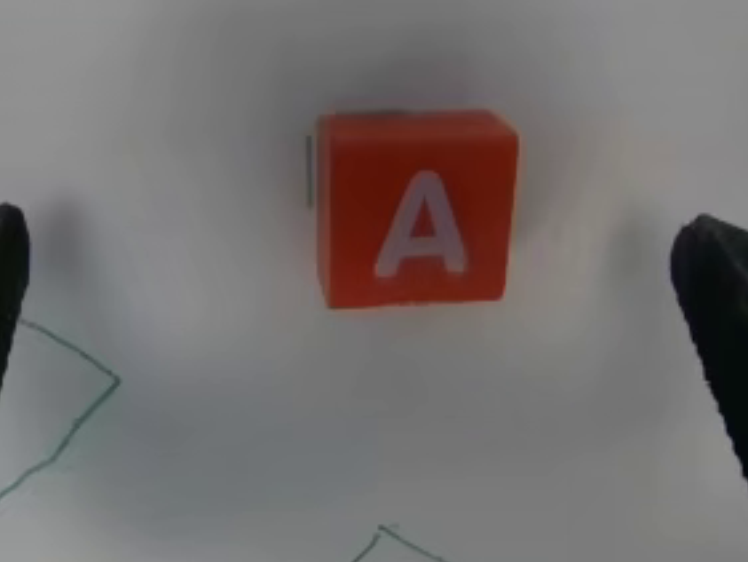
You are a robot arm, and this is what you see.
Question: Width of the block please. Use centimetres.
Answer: Roughly 3.1 cm.

